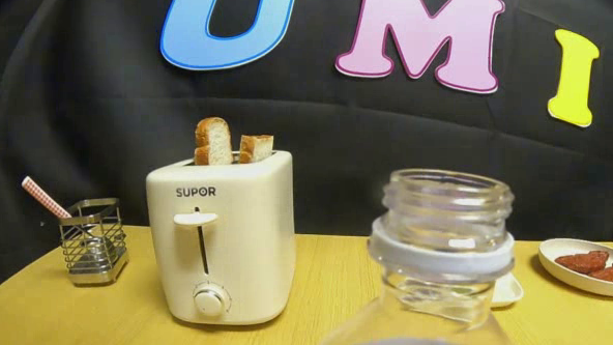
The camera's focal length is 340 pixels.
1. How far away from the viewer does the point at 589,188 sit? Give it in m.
Looks like 0.652 m.
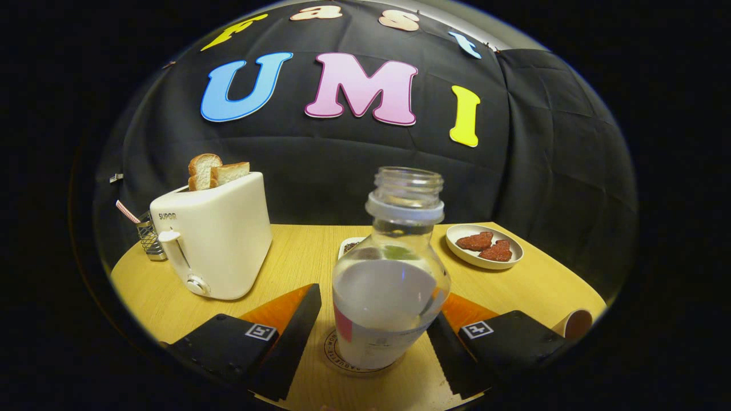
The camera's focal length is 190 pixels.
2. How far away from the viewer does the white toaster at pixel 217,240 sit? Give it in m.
Looks like 0.143 m.
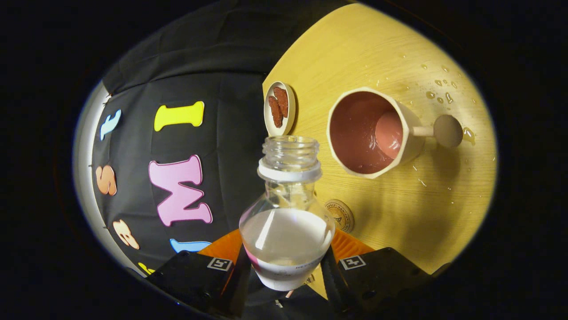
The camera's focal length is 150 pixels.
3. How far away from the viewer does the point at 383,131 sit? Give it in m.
Looks like 0.164 m.
